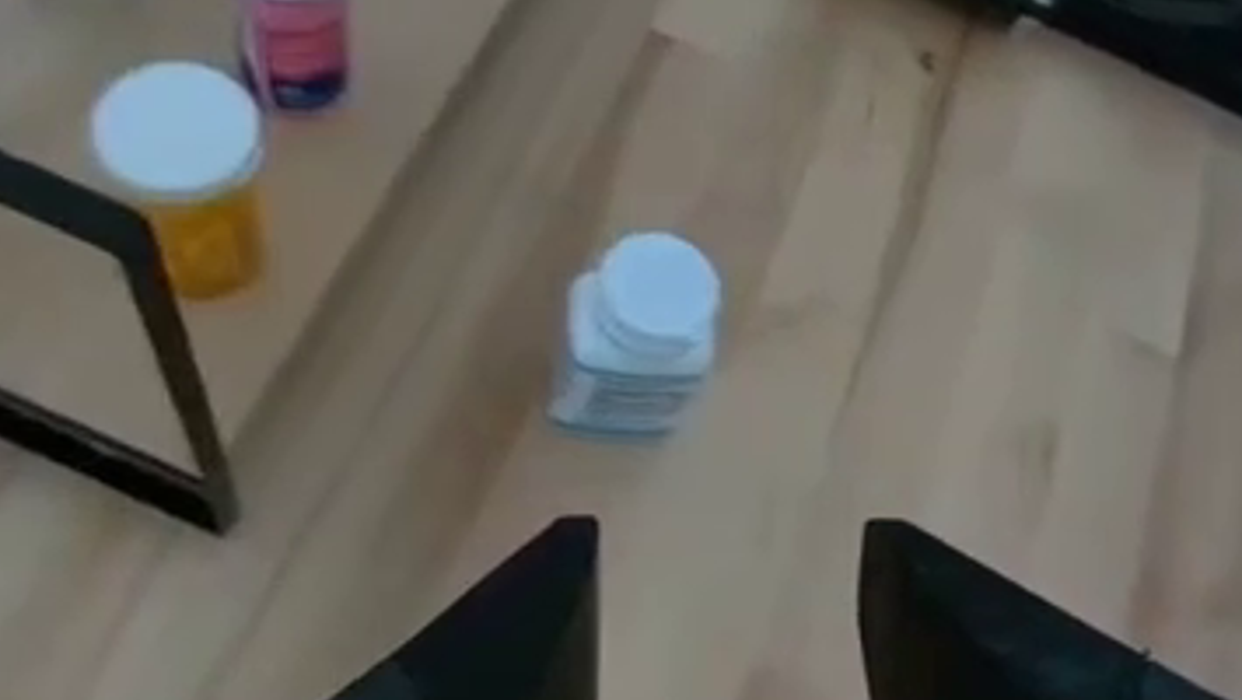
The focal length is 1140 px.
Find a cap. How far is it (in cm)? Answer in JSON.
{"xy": [173, 110], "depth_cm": 31.9}
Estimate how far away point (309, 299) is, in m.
0.377
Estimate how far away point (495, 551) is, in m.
0.399
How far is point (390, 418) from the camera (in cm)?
41.2
